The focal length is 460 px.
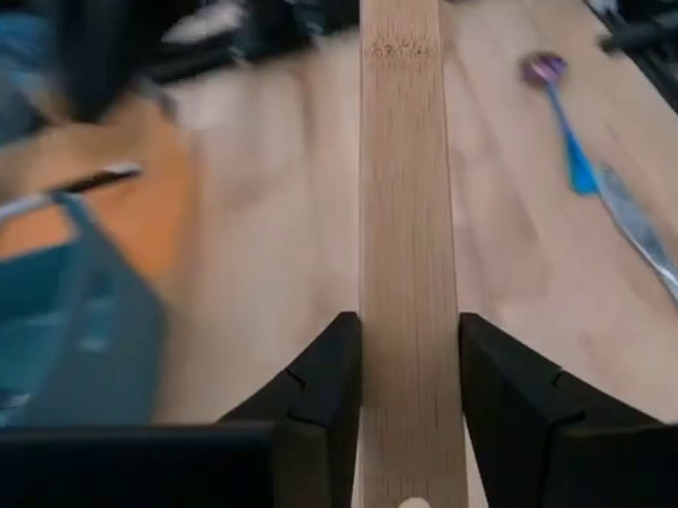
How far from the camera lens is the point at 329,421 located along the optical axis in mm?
64

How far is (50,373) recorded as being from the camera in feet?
0.868

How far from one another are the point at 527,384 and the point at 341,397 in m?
0.029

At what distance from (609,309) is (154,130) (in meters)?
0.475

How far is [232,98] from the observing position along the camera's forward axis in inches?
23.01

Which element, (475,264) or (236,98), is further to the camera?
(236,98)

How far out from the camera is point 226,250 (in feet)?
1.443

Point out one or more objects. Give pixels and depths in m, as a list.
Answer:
- pale wooden spatula (406, 212): 0.106 m

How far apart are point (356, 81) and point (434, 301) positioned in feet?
1.585

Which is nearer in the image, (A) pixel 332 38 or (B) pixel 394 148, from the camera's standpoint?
(B) pixel 394 148

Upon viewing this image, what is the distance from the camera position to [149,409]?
356 millimetres

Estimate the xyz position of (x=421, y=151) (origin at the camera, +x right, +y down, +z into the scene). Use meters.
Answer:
(0.020, -0.025, 0.110)

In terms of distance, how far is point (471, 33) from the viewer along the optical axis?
52.2 cm

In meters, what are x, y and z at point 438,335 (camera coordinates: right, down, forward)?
(0.022, 0.018, 0.097)

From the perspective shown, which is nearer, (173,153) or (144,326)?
(144,326)

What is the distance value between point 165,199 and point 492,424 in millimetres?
403

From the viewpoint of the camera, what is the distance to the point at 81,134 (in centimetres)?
54.0

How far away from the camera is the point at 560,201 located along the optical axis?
0.363m
